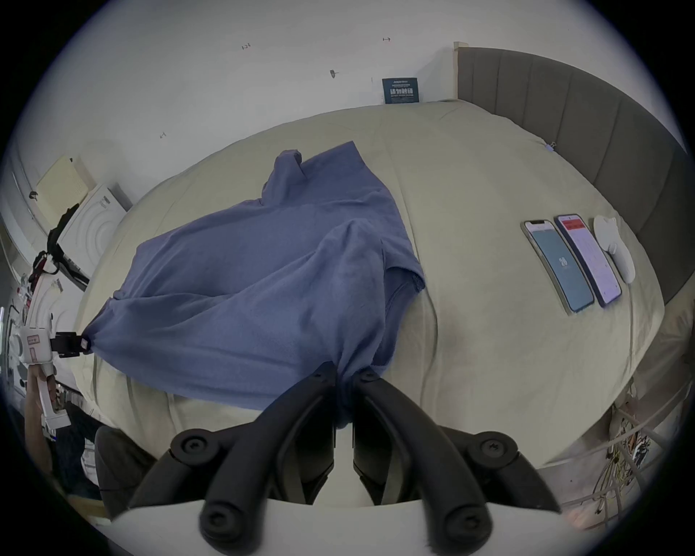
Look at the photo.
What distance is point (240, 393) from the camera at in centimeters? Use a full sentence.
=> From the lens, point (240, 393) is about 15.2 centimeters away.
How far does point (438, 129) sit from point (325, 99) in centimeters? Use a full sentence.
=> Going straight from point (325, 99) to point (438, 129) covers 66.3 centimeters.
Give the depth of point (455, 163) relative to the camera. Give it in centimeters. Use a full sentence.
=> Point (455, 163) is at a depth of 30.2 centimeters.
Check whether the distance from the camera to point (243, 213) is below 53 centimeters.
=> yes
